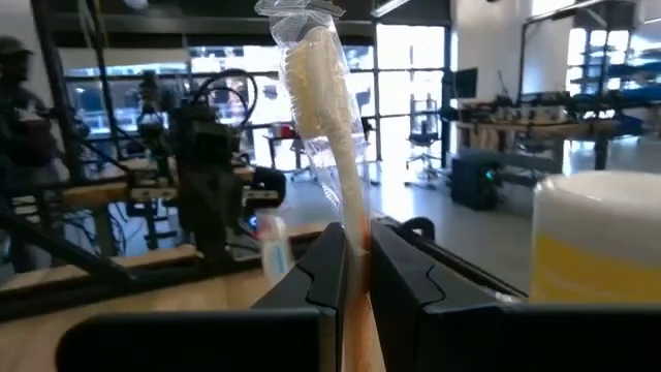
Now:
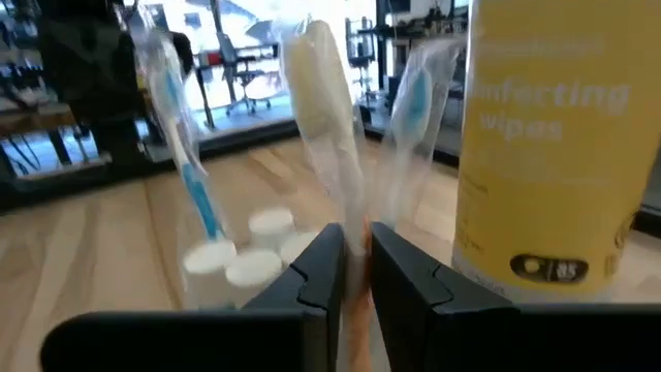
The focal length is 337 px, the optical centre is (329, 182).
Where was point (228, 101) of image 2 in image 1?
[293, 168]
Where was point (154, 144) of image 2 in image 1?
[238, 245]
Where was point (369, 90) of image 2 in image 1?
[430, 167]
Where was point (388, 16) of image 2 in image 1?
[454, 100]
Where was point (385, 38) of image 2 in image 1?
[450, 120]
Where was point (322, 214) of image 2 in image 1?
hidden
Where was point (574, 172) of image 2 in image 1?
out of view
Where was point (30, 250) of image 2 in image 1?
hidden
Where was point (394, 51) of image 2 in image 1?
[458, 133]
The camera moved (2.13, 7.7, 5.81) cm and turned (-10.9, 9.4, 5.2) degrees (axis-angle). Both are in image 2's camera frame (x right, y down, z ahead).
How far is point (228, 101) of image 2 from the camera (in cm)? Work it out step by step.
In image 1: (293, 168)
Lens distortion: small
Corrected for the turn = (293, 168) rotated by (10.9, -9.4, -5.2) degrees = (230, 107)
Parallax in y = 107 − 101 = 6 px, too small to triangulate
Depth by eye ≈ 424.1 cm
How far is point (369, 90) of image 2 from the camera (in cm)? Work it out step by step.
In image 1: (430, 167)
Lens distortion: small
Corrected for the turn = (430, 167) rotated by (10.9, -9.4, -5.2) degrees = (369, 96)
Parallax in y = 96 − 90 = 6 px, too small to triangulate
Depth by eye ≈ 458.6 cm
